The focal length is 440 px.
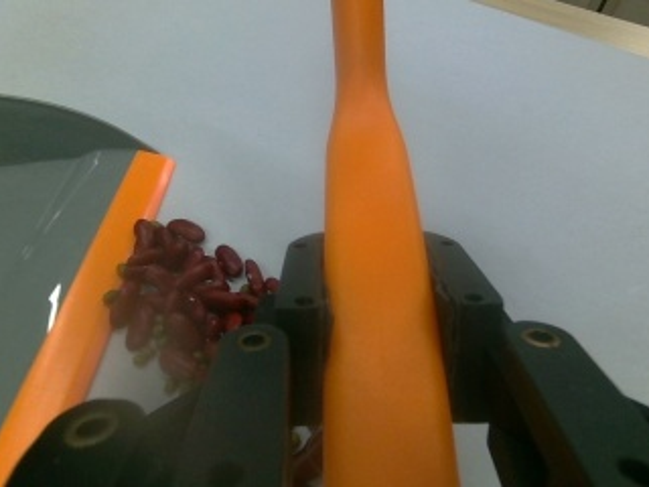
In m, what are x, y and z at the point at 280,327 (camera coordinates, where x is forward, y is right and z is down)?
(0.078, -0.008, 0.015)

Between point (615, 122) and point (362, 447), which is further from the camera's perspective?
point (615, 122)

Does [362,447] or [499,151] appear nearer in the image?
[362,447]

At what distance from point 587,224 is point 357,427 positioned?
0.550 ft

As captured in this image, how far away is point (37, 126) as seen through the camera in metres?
0.204

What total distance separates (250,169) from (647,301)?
173mm

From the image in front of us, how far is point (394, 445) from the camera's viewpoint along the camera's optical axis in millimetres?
69

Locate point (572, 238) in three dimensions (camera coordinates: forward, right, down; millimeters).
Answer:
(186, 106, -2)

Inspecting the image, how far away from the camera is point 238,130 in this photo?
22.1 centimetres

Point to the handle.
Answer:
[372,203]

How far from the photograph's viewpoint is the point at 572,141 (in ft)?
0.743

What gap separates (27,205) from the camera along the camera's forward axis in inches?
7.30

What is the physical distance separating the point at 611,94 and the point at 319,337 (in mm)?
264

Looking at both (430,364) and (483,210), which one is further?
(483,210)

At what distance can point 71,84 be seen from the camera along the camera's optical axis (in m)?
0.242

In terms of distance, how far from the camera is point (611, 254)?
7.14 inches

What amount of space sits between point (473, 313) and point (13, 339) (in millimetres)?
151

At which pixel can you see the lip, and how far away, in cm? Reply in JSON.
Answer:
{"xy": [92, 295], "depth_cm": 15.9}

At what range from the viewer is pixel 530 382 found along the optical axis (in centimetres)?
6.0

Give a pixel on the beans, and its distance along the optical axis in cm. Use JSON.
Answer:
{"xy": [183, 291], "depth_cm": 15.7}
